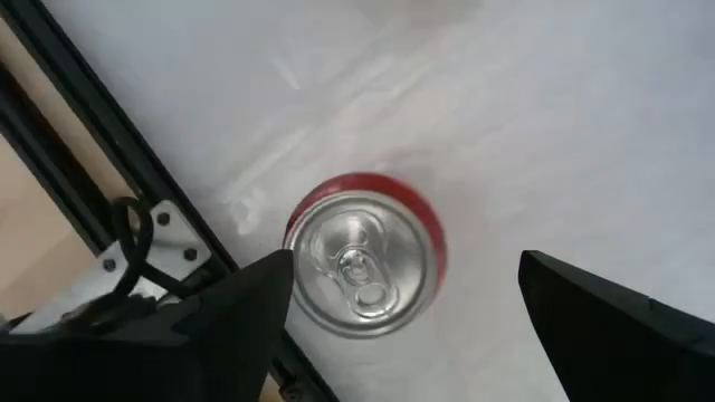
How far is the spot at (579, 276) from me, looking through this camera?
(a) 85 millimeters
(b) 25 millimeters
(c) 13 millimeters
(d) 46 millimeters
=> (a)
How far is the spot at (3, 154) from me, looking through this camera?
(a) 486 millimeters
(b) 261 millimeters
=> (b)
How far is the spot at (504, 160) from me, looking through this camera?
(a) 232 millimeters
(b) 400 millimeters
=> (a)
